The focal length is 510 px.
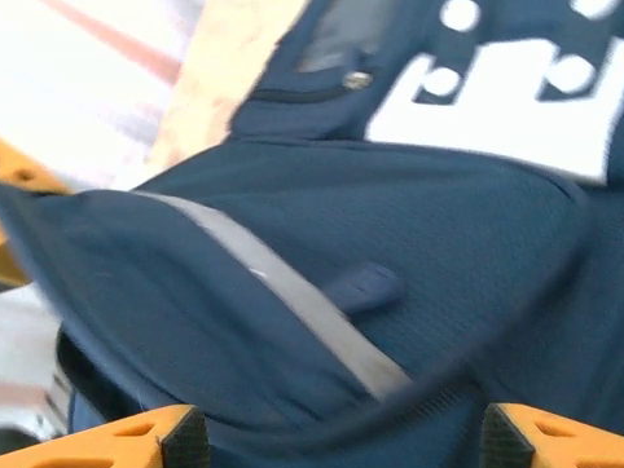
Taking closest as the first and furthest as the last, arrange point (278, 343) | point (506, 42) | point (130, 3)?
point (278, 343) < point (506, 42) < point (130, 3)

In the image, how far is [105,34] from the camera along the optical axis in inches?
29.88

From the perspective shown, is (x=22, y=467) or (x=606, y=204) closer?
(x=22, y=467)

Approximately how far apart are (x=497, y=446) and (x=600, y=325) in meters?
0.080

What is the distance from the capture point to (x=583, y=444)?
0.071 metres

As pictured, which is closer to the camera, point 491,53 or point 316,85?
point 491,53

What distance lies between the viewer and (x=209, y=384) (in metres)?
0.115

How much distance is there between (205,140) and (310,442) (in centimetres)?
55.2

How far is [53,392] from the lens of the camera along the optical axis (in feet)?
2.314

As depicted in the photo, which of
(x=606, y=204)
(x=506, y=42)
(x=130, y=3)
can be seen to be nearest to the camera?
(x=606, y=204)

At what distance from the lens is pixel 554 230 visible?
0.149m

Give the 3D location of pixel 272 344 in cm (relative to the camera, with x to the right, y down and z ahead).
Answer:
(-0.9, 2.6, 12.1)

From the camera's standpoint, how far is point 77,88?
29.18 inches

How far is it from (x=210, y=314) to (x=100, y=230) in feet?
0.165

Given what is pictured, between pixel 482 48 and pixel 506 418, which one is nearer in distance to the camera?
pixel 506 418

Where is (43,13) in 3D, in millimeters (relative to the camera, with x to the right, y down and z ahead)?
(-362, -298, 711)

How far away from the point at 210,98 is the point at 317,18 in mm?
318

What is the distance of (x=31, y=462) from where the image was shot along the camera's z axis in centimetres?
7.2

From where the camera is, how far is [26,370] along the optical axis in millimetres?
719

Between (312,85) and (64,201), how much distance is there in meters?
0.182

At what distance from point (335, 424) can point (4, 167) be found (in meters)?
0.152

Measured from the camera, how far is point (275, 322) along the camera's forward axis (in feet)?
0.405

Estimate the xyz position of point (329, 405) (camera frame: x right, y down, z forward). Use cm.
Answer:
(0.4, 3.8, 11.1)
